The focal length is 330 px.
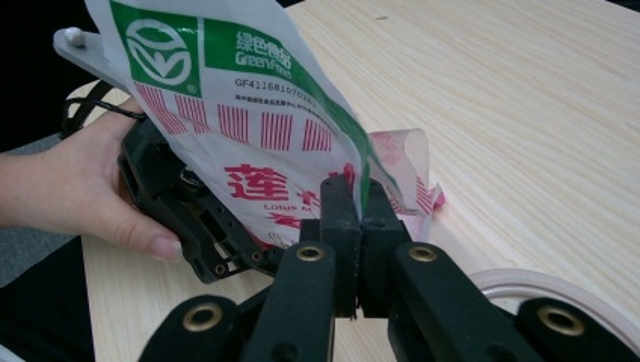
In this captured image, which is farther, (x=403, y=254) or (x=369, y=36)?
(x=369, y=36)

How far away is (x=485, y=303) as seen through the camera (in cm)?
5.5

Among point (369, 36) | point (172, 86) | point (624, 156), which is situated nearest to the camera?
point (172, 86)

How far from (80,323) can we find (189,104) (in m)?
0.289

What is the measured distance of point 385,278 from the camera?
0.078 metres

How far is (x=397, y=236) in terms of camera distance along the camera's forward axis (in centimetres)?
7.7

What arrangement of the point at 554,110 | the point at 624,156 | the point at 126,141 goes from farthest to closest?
the point at 554,110 > the point at 624,156 > the point at 126,141

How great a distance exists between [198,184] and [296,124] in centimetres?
10.3

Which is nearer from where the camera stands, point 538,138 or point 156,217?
point 156,217

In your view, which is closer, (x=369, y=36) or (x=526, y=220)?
(x=526, y=220)

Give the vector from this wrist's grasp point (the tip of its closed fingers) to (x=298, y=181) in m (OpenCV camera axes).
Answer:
(-0.017, -0.006, 0.009)

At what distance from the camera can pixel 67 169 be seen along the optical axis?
18.3 cm

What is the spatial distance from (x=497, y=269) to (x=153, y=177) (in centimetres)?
21.2

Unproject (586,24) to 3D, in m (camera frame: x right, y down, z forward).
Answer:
(0.292, -0.171, 0.357)

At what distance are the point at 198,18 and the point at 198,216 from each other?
124 mm

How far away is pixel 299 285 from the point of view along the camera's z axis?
6.1cm

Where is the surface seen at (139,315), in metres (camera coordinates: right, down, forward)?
(-0.121, 0.091, 0.219)

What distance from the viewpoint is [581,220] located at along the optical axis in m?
0.225

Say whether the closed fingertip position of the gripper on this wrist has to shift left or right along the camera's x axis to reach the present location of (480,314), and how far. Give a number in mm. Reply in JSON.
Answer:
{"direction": "right", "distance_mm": 17}

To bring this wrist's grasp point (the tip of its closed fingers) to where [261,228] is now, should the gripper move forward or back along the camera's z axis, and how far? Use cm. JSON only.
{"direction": "forward", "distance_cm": 5.4}

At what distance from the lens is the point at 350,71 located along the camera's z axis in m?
0.351

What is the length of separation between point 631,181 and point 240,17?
0.981 ft

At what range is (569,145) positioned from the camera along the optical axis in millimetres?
264

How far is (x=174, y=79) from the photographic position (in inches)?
3.69

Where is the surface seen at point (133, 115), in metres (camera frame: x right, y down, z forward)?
(-0.107, -0.038, 0.188)

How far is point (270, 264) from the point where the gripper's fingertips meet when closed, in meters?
0.090

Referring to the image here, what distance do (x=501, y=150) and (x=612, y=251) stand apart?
99 millimetres
